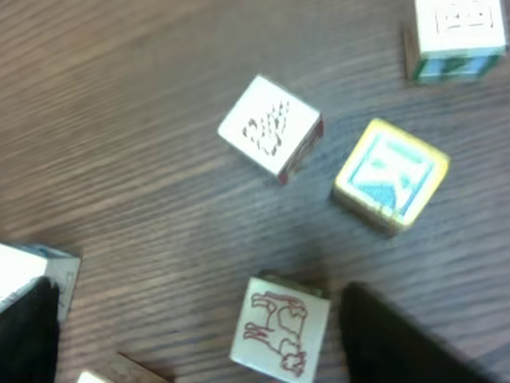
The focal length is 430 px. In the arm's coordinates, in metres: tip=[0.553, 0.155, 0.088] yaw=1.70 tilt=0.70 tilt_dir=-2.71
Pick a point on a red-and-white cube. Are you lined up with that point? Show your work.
Red-and-white cube: at (277, 342)
Going straight down, the gripper lands at: (253, 279)
Offset right in the picture ~ 0.007 m
Offset up in the picture ~ -0.021 m
Picture right, in the arm's axes = (cos(yaw), sin(yaw)) = (cos(1.70), sin(1.70)) = (-0.129, 0.992)
Picture up, in the arm's axes = (-sin(yaw), cos(yaw)) = (-0.992, -0.129)
Move = offset right * picture right + offset up * picture up = 0.007 * (-0.129, 0.992) + (-0.021) * (-0.992, -0.129) = (0.020, 0.010) m
New position = tip + move = (0.553, 0.155) + (0.020, 0.010) = (0.573, 0.165) m
Distance to move = sqrt(0.020**2 + 0.010**2) = 0.022 m
Lined up (within 0.02 m)? 0.022 >= 0.02, so no
